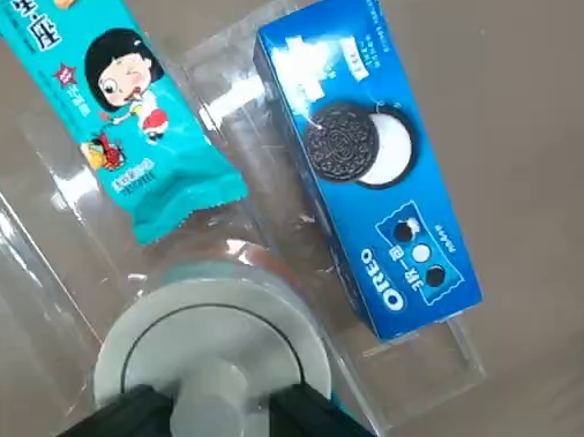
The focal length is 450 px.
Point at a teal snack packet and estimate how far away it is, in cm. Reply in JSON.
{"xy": [59, 12], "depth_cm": 17.0}
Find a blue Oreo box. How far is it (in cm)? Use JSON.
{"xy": [328, 63], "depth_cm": 21.6}
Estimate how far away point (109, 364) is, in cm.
14.2
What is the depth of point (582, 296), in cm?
33.0
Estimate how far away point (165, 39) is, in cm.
28.8
